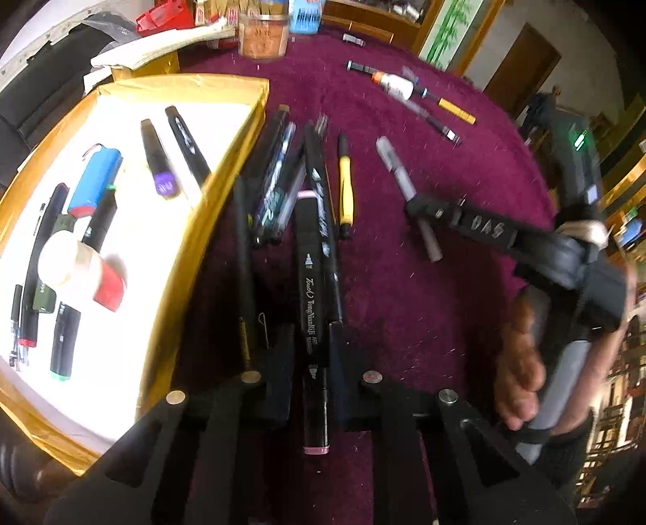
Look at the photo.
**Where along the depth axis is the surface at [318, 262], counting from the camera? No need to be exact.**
13 centimetres.

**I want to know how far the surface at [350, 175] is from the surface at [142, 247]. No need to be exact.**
17 centimetres.

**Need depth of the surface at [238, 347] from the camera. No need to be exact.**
13 centimetres.

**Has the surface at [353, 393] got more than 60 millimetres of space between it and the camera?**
Yep.

